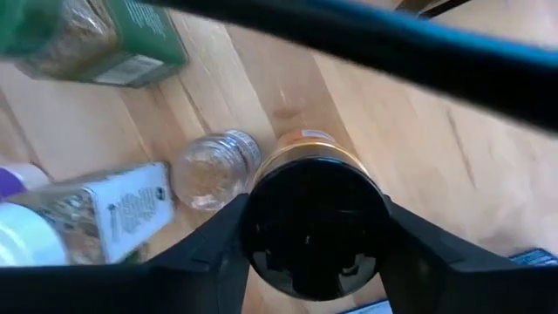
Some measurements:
> How distant is the black lid seen at column 315, row 229 from the purple label seen at column 12, row 187 in inches?
about 9 inches
> For a 3.7 inches opening, is the black lid seen at column 315, row 229 narrow enough?
yes
